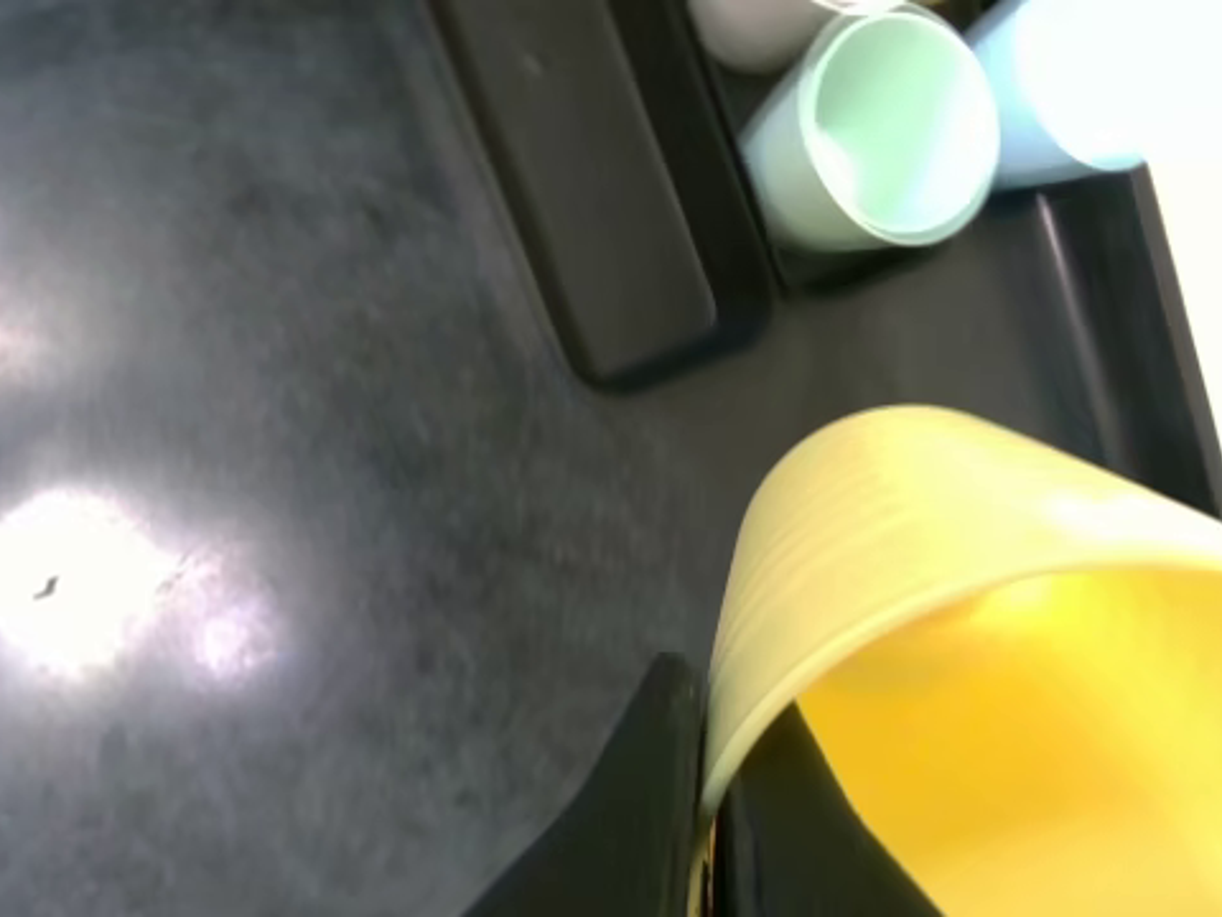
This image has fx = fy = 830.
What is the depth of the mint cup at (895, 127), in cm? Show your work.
True span ≈ 9.4 cm
Opposite edges: (739, 141), (1000, 118)
Span in pixels = sqrt((1000 - 739)^2 + (141 - 118)^2) = 262 px
Distance from the camera = focal length * true span / span in pixels = 830 * 9.4 / 262 = 29.8 cm
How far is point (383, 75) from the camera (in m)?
0.304
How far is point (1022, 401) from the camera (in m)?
0.421
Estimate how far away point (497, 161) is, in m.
0.321
